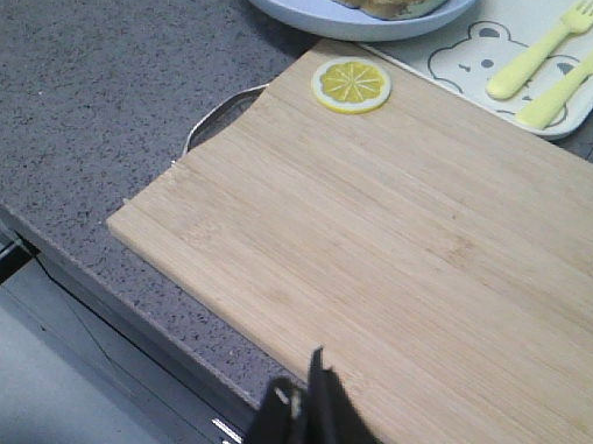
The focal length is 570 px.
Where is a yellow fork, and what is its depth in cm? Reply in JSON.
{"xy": [581, 14], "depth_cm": 48.6}
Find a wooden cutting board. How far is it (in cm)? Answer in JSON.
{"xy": [478, 276], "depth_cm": 34.3}
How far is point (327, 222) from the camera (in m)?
0.363
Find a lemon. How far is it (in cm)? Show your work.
Location: (351, 84)
Edge pixels: (311, 85), (390, 85)
Span in pixels = 390 - 311 = 79 px
Real span ≈ 5.8 cm
Distance = focal length · real span / span in pixels = 570 · 5.8 / 79 = 41.8 cm
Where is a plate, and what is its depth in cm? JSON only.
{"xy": [346, 20], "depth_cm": 41.5}
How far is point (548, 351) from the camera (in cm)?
31.8
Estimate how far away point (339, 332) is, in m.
0.324
